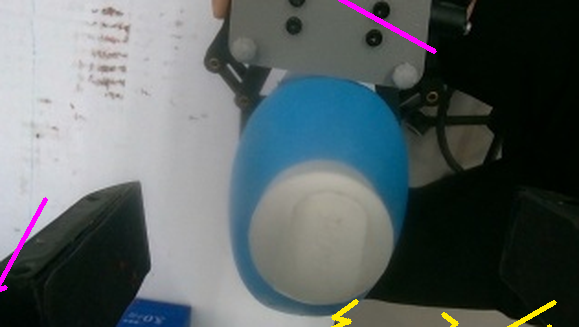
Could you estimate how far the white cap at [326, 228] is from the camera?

About 9 cm.

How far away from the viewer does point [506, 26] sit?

About 41 cm.

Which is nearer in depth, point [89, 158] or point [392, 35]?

Point [392, 35].

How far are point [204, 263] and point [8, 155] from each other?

About 20 cm.

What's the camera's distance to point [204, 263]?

About 37 cm.

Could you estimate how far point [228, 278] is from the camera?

About 38 cm.

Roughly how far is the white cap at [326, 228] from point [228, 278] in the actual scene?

About 31 cm.

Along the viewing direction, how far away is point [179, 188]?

About 36 cm.

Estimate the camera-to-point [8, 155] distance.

About 35 cm.

